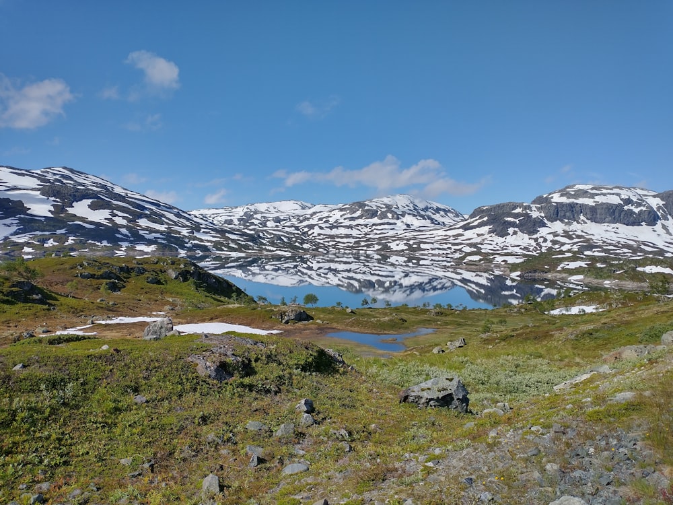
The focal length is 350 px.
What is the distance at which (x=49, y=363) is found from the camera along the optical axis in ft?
64.5

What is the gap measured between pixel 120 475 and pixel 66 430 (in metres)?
4.33

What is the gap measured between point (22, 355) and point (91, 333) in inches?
1981

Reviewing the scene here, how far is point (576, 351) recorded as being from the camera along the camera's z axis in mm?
42719

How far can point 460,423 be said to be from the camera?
1902 cm

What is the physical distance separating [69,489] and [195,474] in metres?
4.24

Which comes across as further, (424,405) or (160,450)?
(424,405)

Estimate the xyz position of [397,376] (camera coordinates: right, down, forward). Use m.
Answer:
(5.42, 11.04, 30.81)

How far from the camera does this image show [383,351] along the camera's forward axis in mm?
77125

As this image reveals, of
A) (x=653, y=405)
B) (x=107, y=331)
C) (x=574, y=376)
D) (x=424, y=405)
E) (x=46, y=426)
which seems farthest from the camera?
(x=107, y=331)

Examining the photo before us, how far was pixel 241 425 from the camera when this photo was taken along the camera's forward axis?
59.2ft

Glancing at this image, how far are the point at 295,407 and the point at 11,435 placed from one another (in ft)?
42.1

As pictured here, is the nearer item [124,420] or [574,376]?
[124,420]

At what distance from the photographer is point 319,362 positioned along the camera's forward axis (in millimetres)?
28797

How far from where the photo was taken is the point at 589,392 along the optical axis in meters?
15.8

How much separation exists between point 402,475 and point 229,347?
1807 cm

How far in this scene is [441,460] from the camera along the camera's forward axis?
12.2 meters

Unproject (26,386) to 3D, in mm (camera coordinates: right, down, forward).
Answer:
(-15556, 6739, 17391)

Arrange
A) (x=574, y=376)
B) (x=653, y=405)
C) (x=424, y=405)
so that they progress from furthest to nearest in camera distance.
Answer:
1. (x=574, y=376)
2. (x=424, y=405)
3. (x=653, y=405)

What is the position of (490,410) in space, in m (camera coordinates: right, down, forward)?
(8.68, 8.90, 19.55)

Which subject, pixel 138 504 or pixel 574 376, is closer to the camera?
pixel 138 504

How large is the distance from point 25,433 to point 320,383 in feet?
53.5

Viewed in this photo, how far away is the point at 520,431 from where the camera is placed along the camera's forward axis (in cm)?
1283
